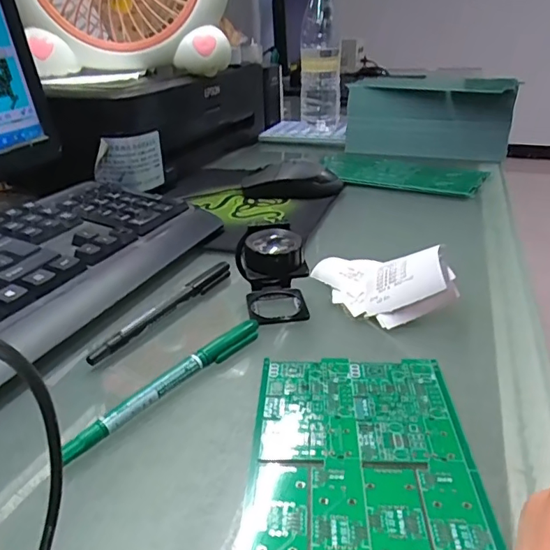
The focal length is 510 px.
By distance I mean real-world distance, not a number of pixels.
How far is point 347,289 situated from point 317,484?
174mm

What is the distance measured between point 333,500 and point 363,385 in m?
0.078

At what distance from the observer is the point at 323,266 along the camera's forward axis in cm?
39.8

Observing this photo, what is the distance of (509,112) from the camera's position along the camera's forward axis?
0.675 metres

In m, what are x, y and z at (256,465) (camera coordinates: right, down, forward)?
(-0.008, 0.087, 0.230)

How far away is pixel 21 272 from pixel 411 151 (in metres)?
0.551

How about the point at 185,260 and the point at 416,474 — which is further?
the point at 185,260

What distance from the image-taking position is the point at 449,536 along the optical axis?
7.66 inches

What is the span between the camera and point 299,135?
32.74 inches

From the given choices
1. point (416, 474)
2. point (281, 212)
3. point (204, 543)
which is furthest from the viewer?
point (281, 212)

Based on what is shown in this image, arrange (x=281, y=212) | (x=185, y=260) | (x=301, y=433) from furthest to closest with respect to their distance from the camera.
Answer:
(x=281, y=212), (x=185, y=260), (x=301, y=433)

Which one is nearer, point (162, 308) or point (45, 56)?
point (162, 308)

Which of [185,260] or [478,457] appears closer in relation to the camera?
[478,457]

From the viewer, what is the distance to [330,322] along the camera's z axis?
1.129ft

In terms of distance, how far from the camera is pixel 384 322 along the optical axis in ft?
1.093

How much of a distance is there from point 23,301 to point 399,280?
24.5cm

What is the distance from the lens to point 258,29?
224.5 centimetres

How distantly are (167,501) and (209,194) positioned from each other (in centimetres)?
42.0

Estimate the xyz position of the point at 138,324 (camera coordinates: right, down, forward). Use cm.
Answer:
(-8.9, 3.2, 32.9)

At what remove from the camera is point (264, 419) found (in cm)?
25.7

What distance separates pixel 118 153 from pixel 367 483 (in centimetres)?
44.0

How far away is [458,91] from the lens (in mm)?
654

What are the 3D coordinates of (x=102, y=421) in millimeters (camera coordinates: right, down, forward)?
(-84, 72, 248)
